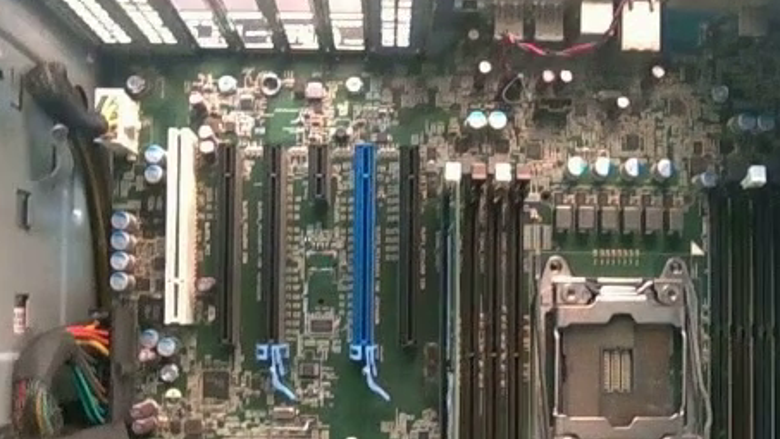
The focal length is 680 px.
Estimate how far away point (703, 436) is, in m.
0.310
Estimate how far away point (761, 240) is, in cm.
31.2
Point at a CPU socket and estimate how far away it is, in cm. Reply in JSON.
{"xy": [613, 386], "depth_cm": 31.1}
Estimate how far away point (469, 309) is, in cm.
31.1
